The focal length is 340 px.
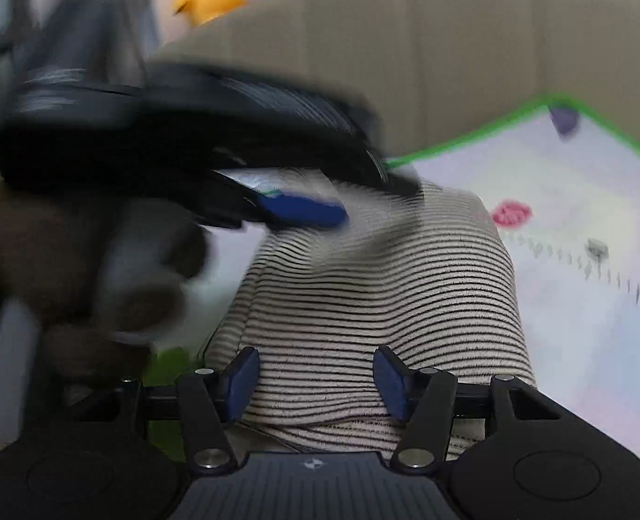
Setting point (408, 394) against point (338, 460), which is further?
point (408, 394)

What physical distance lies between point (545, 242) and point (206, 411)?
0.977 ft

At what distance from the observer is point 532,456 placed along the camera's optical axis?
0.049 m

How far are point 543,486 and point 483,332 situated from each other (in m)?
0.079

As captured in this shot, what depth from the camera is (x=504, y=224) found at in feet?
0.972

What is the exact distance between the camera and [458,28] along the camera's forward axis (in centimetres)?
38.4

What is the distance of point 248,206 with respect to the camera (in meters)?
0.198

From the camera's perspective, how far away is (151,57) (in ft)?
2.419

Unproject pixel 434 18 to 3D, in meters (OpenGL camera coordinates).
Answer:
(0.167, 0.352, -0.395)

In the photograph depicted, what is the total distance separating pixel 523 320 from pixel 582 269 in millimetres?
89

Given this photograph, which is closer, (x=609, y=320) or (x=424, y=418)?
(x=424, y=418)

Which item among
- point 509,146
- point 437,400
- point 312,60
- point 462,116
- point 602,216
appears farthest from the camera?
point 312,60

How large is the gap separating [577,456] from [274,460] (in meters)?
0.060

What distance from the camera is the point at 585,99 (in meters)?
0.327

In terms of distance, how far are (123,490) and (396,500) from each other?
0.045m

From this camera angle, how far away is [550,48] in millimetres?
324

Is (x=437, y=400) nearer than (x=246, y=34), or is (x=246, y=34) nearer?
(x=437, y=400)

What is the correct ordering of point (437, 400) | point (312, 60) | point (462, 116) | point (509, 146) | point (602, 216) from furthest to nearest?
point (312, 60) > point (462, 116) > point (509, 146) > point (602, 216) > point (437, 400)

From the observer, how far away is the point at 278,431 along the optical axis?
0.121 meters

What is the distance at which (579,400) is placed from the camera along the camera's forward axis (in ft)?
0.448

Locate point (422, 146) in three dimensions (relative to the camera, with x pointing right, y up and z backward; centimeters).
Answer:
(15.8, 17.7, -50.0)

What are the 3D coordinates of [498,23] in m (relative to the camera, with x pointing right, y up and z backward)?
(0.245, 0.329, -0.349)

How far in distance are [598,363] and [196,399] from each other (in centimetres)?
21.1
